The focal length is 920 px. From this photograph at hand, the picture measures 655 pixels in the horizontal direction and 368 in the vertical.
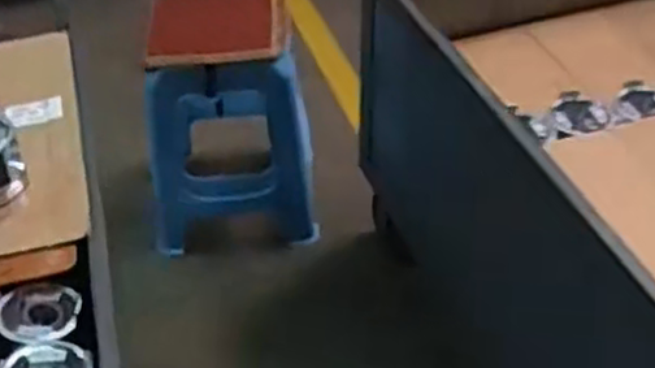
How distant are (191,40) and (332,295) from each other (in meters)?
0.575

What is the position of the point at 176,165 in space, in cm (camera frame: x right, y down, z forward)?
(-31.6, -3.8, 190.9)

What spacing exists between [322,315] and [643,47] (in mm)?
770

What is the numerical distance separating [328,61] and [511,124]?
158.7 centimetres

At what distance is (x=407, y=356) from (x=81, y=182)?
72.9cm

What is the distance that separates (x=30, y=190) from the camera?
1128mm

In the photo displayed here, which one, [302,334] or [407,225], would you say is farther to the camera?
[407,225]

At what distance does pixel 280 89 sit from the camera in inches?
70.21

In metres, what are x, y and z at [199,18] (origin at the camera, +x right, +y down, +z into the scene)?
(-0.252, -0.324, 1.809)

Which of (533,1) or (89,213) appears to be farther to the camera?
(533,1)

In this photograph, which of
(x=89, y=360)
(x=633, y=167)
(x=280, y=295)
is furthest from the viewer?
(x=280, y=295)

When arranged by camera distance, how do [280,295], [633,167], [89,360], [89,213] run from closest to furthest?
[89,360] → [89,213] → [633,167] → [280,295]

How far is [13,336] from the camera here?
1032 mm

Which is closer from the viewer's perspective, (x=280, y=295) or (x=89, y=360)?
(x=89, y=360)

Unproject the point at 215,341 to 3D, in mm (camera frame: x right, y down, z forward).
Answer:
(-193, 270, 1559)

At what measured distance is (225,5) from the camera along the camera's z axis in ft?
6.017

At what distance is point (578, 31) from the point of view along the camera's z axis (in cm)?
177.2

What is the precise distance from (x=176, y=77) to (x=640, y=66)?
0.848 m

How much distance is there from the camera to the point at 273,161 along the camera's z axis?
190.4cm

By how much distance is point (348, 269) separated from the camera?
1740 mm

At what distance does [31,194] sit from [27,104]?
0.196 m

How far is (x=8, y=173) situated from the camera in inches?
43.13

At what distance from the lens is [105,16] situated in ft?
8.728
